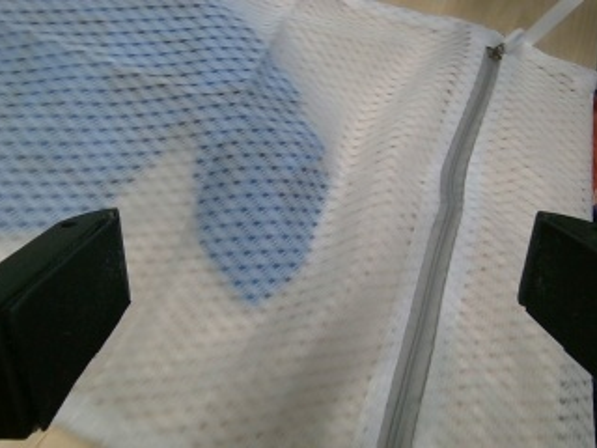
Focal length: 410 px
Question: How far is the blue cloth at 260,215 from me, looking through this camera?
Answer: 17.7 centimetres

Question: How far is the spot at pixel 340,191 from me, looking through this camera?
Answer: 19.4 centimetres

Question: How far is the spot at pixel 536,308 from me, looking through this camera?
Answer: 9.2 centimetres

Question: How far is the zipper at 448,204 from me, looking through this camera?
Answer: 19.6 centimetres

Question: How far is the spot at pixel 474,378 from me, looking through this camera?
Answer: 16.6 centimetres

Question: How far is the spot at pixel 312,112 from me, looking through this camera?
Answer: 20.6 centimetres

